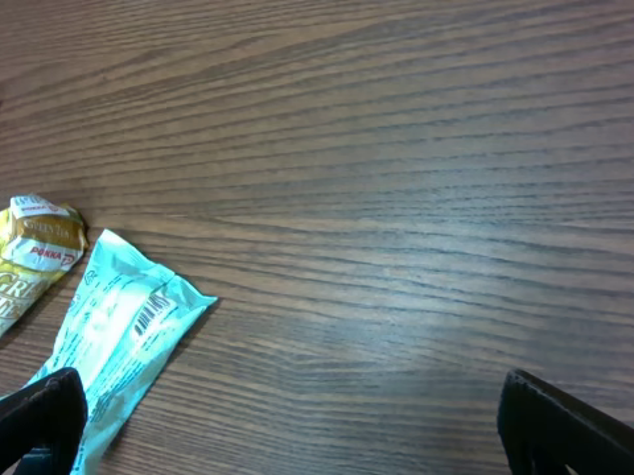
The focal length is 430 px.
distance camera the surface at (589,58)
About 22.1 centimetres from the camera.
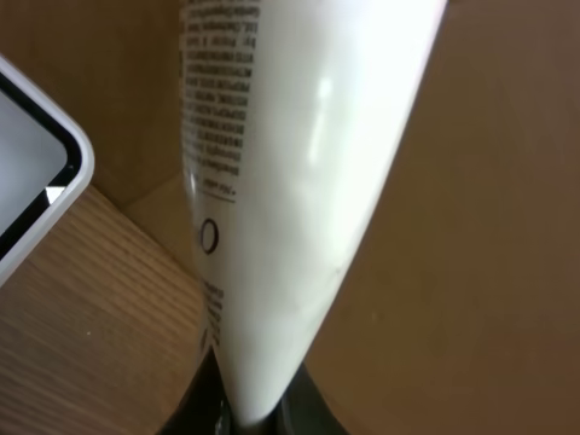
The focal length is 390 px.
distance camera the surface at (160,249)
About 31.5 centimetres from the camera.
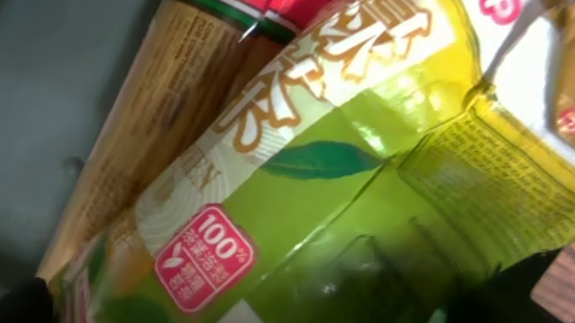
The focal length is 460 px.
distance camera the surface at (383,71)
About 7.6 centimetres from the camera.
